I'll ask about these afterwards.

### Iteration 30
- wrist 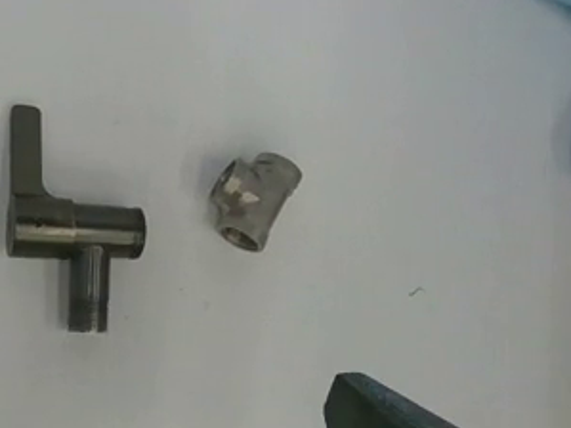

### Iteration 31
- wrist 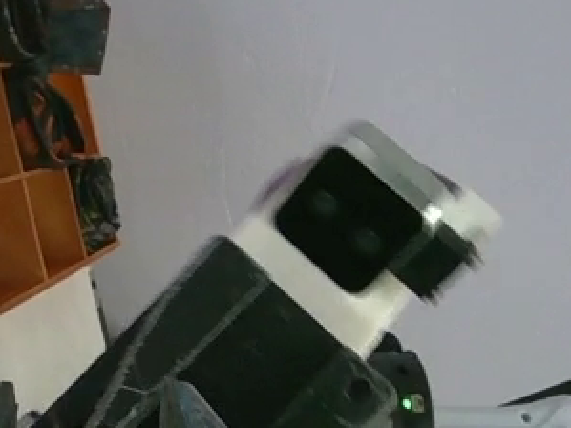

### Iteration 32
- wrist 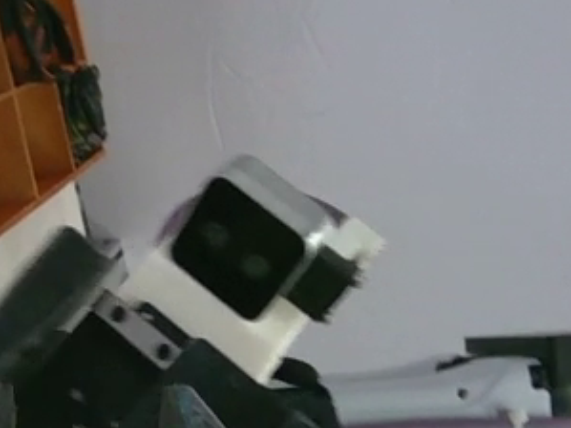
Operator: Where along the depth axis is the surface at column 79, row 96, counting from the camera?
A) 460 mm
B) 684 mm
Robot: B)
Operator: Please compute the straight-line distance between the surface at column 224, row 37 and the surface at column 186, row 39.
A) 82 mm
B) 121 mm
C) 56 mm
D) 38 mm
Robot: D)
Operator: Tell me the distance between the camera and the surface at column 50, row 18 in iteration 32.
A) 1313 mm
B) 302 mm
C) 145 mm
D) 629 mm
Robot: D)
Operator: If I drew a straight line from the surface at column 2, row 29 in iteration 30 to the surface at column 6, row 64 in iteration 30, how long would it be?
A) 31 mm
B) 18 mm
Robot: B)
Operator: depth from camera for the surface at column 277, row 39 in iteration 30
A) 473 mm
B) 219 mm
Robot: A)
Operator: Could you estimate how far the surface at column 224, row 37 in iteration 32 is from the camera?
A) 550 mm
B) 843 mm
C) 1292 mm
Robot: B)
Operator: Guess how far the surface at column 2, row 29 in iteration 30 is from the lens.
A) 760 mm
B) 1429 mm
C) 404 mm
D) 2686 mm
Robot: C)
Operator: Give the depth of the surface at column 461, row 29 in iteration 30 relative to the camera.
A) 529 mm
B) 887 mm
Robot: A)
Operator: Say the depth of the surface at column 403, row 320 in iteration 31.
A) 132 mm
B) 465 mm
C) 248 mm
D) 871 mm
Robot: D)
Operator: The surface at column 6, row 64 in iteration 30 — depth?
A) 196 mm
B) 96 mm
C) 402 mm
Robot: C)
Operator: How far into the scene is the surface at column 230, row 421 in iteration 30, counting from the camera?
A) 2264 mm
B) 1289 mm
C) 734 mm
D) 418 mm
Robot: D)
